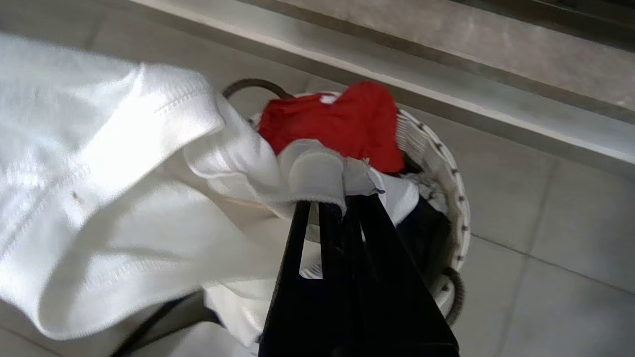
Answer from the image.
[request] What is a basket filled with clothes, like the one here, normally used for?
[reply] Holding laundry
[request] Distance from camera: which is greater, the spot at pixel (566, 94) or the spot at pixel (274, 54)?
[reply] The more distant is the spot at pixel (274, 54).
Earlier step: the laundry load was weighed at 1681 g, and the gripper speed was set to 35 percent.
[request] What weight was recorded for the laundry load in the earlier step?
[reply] The laundry load was recorded at 1681 g.
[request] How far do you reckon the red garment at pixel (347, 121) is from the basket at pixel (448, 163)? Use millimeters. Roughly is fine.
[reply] About 154 millimetres, straight-line.
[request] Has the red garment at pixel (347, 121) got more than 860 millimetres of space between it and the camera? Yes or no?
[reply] No
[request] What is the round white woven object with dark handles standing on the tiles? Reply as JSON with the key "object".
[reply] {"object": "basket"}
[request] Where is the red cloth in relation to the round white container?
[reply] The red cloth is in the white basket, on top of other clothes.
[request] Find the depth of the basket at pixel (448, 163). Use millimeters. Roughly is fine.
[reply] It's 513 millimetres away.
